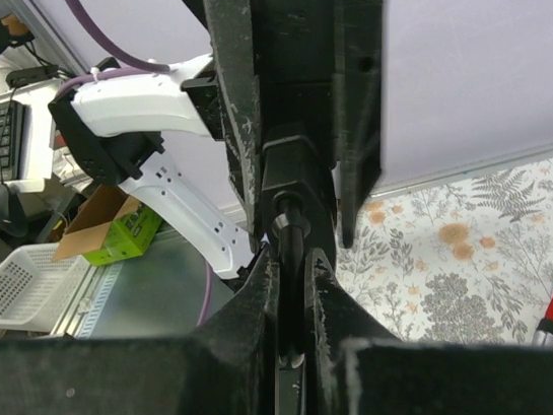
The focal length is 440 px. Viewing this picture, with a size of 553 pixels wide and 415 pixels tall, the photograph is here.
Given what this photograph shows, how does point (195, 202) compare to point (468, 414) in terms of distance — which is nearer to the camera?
point (468, 414)

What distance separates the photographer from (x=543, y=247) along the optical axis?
60.4 centimetres

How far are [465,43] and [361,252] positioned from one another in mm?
382

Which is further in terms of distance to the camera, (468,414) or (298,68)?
(298,68)

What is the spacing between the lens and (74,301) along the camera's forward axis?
1003 millimetres

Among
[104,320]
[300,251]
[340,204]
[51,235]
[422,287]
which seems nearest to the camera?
[300,251]

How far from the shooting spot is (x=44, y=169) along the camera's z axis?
2.462ft

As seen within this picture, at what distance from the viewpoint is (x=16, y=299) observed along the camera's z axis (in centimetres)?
129.6

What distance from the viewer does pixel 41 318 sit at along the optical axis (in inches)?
41.60

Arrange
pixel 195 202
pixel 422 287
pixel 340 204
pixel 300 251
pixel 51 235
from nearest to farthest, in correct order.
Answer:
pixel 300 251
pixel 340 204
pixel 195 202
pixel 422 287
pixel 51 235

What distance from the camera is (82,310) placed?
0.965 meters

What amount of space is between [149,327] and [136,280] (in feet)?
0.504

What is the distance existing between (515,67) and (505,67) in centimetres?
1.6

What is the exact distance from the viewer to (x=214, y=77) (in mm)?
365

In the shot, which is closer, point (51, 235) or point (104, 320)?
point (104, 320)

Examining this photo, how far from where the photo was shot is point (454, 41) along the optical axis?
690 mm

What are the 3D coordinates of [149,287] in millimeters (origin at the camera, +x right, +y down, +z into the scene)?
(-261, 165, 922)

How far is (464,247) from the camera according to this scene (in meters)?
0.662

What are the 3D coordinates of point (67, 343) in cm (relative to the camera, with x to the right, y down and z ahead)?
(-1.6, 1.1, 3.5)

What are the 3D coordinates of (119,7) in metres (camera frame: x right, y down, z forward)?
(-0.253, -0.322, 0.709)

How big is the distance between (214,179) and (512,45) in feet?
2.009

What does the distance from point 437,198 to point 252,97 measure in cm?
63.2

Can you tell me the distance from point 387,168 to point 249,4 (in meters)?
0.730
